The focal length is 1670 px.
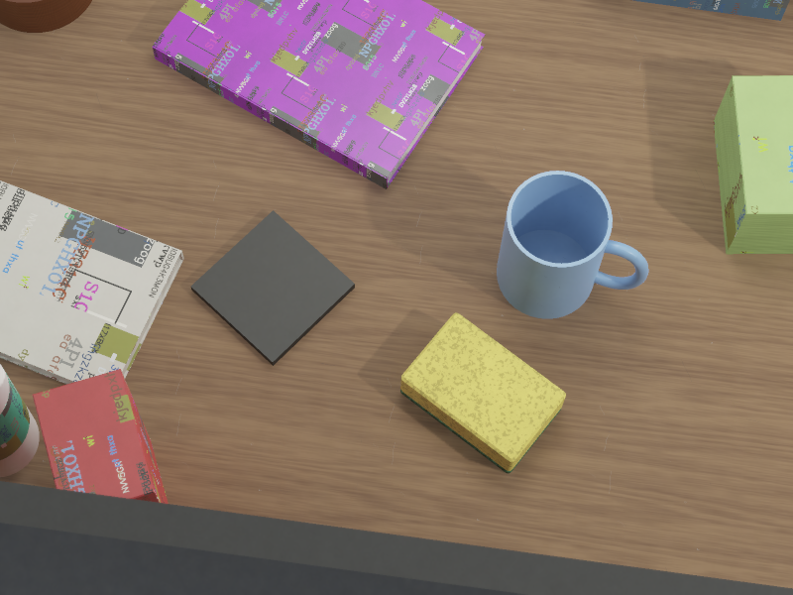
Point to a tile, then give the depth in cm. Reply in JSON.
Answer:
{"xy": [273, 288], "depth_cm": 131.6}

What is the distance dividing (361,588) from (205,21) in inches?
27.21

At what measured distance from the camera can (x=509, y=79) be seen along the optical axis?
4.583ft

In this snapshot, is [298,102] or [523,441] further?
[298,102]

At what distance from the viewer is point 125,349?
1285mm

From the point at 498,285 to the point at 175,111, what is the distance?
305 millimetres

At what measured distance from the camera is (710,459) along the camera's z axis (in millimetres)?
1279

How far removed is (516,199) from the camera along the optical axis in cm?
125.0

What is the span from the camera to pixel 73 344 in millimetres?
1286

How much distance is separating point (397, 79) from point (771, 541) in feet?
1.552

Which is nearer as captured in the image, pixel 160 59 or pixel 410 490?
pixel 410 490

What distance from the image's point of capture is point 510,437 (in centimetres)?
124.6

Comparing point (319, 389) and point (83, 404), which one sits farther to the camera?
point (319, 389)

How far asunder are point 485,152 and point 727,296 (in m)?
0.228

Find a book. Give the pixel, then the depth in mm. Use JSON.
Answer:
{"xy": [328, 69], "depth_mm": 1373}

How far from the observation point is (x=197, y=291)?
131.4 cm

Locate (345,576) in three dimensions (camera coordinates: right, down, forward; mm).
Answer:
(-25, 134, 803)

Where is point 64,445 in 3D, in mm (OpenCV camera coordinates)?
(-219, 98, 1102)

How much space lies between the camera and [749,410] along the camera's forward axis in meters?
1.294
